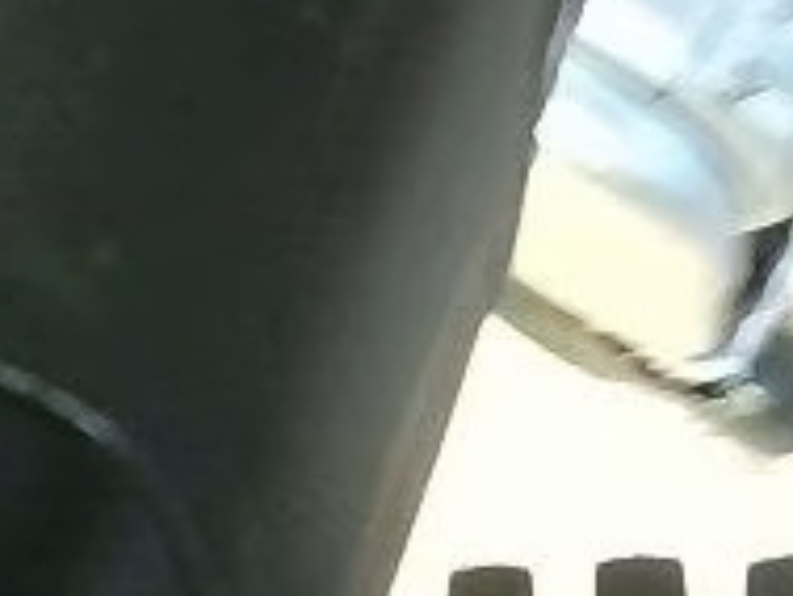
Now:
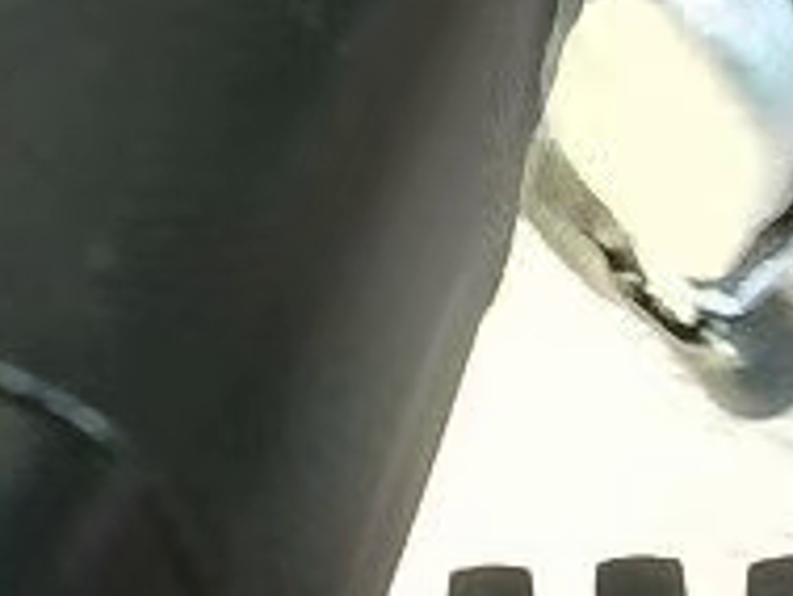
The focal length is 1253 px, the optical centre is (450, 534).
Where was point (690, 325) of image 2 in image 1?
[702, 385]
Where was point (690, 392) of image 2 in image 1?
[720, 442]
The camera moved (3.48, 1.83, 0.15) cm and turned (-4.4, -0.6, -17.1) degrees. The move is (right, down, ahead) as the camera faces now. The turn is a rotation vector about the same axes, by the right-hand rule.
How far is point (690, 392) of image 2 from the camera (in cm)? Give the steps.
Same point in image 1: (720, 442)
Lens distortion: small
Without the rotation = (720, 442) rotated by (4.4, 0.6, 17.1) degrees = (765, 432)
Parallax in x = 765 - 690 = 75 px
Pixels from centre = 765 - 450 = 315 px
Depth = (focal length × move right - pixels from centre × move ahead) / parallax = (1253 × 3.48 - 315 × 0.15) / 75 = (4360.44 - 47.25) / 75 = 4313.19 / 75 = 57.5 cm
